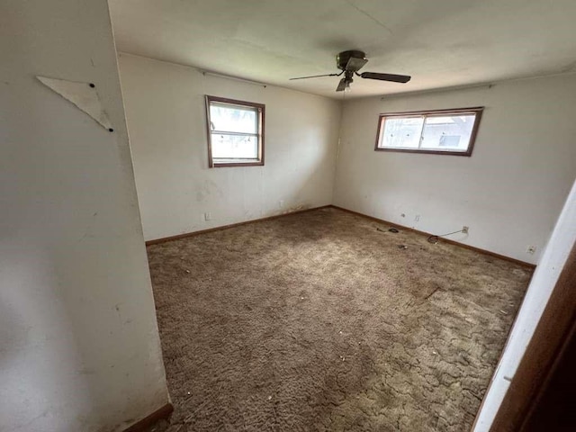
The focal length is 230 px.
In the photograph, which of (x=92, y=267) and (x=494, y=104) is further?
(x=494, y=104)

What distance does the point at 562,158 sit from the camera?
2.59 m

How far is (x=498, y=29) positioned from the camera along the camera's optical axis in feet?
5.49

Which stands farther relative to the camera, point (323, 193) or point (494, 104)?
point (323, 193)

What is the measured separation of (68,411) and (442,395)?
191cm

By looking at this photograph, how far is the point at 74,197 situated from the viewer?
77cm

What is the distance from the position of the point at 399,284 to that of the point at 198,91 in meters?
3.48

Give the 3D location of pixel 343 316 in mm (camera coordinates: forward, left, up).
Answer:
(1975, -481, -872)

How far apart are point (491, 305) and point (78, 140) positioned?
325 cm

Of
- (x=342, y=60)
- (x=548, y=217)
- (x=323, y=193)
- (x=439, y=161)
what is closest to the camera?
(x=342, y=60)

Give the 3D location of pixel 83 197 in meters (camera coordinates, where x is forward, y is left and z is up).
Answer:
(0.79, 0.71, 0.06)

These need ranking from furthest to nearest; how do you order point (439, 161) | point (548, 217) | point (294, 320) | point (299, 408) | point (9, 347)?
point (439, 161) > point (548, 217) > point (294, 320) > point (299, 408) > point (9, 347)

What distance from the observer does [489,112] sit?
3.02 meters

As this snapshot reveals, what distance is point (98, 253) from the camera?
85cm

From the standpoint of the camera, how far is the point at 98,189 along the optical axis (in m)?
0.81

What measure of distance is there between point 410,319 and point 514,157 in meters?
2.62

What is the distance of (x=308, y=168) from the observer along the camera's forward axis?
472 cm

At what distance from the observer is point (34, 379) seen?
0.83 m

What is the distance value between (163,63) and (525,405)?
3748mm

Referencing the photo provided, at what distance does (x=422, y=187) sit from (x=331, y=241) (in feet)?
5.98

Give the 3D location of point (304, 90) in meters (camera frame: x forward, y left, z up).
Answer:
(4.01, -0.29, 2.21)

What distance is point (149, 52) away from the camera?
8.18 feet
